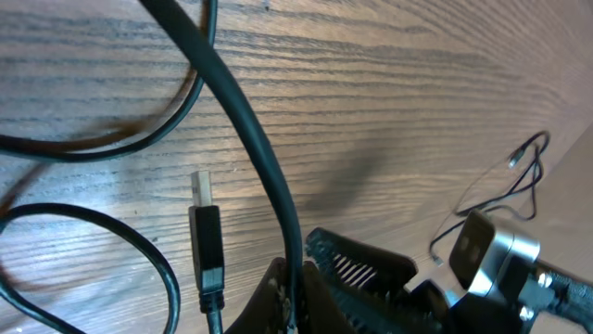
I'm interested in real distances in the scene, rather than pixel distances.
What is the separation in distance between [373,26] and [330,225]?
0.550ft

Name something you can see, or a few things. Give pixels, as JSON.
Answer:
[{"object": "USB plug", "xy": [205, 223]}, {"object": "thin cord", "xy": [524, 173]}]

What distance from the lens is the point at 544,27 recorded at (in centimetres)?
28.1

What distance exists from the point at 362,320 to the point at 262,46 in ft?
0.465

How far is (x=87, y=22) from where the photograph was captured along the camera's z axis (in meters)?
0.102

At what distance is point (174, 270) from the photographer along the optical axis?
0.195 m

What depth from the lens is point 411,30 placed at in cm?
18.9

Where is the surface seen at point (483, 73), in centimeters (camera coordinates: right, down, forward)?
(16.7, -8.4, 26.8)

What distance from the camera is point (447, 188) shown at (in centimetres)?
37.9

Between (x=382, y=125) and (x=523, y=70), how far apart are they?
20.1cm

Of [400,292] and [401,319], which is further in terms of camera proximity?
[400,292]

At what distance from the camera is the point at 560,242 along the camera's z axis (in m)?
0.668

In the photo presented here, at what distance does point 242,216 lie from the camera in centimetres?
20.1

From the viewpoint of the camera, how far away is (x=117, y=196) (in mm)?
144

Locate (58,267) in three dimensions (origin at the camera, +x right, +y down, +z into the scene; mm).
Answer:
(-119, 50, 149)

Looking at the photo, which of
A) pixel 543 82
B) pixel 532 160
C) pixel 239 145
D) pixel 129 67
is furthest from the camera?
pixel 532 160

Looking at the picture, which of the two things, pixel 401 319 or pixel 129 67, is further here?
pixel 401 319

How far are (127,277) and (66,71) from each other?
0.124m
